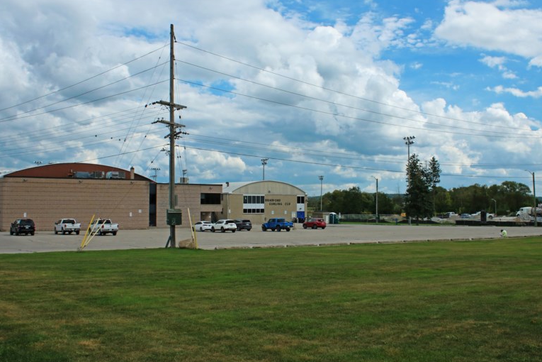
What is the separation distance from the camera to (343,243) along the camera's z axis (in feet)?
132

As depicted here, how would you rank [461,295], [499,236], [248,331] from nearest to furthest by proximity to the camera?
1. [248,331]
2. [461,295]
3. [499,236]

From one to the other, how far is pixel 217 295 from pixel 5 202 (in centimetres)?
6442

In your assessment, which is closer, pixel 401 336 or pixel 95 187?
pixel 401 336

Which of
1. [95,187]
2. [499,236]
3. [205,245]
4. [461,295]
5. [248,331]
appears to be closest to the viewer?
[248,331]

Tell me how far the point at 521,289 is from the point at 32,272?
16.0m

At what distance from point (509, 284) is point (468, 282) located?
3.82 feet

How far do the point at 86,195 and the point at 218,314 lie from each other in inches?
2680

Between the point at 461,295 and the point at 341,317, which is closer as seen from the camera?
the point at 341,317

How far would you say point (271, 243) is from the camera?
134 ft

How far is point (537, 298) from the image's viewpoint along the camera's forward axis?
12.2m

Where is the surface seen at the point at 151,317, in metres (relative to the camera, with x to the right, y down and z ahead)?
(-2.39, 2.73, 10.44)

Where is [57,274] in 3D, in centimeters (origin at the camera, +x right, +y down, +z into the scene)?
(-736, 322, 1809)

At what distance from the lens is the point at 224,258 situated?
24934mm

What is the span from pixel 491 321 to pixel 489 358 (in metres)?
2.53

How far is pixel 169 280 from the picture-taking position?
53.6 feet

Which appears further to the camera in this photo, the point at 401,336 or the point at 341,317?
the point at 341,317

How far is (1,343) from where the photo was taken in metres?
8.28

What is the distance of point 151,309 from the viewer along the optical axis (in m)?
11.3

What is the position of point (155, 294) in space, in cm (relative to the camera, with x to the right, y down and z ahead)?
(-297, 293, 1343)

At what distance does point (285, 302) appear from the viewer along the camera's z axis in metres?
12.1

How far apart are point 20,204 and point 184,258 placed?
173 ft

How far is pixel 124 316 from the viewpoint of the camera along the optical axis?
10519 millimetres
